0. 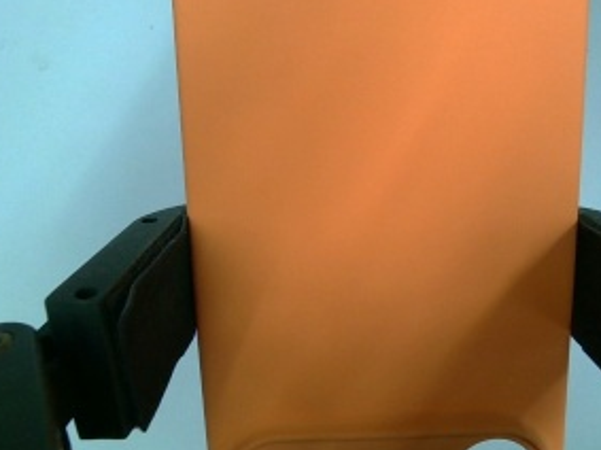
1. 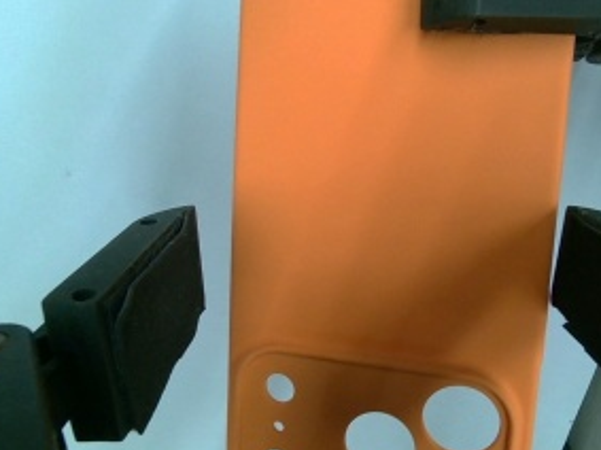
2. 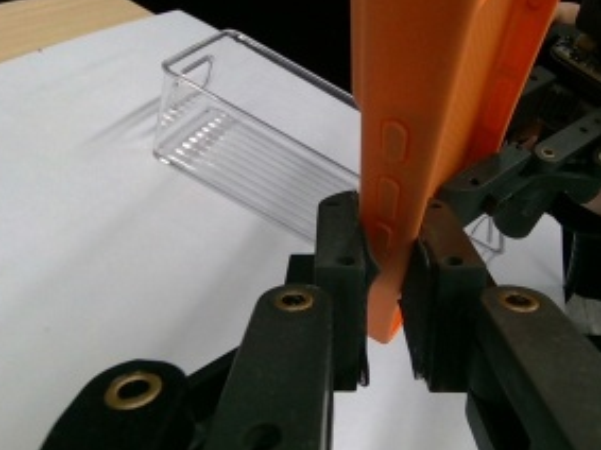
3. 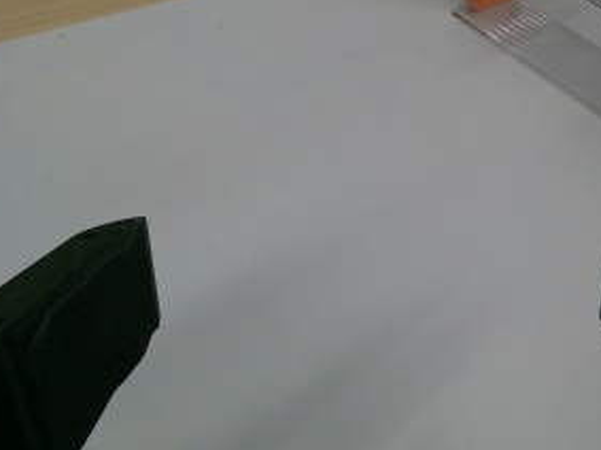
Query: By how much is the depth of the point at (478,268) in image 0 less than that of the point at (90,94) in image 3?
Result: 245 mm
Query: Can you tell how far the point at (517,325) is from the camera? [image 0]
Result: 83 mm
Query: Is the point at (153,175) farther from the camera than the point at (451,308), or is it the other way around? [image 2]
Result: the point at (153,175)
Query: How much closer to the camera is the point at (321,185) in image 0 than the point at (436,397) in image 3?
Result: 139 mm
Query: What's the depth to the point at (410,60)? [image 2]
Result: 61 mm
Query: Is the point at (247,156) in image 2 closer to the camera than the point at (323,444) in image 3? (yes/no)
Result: no
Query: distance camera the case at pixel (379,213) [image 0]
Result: 82 mm
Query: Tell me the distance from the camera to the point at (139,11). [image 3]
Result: 386 mm
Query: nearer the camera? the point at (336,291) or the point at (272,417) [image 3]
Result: the point at (272,417)
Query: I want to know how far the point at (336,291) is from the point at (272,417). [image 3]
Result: 73 mm
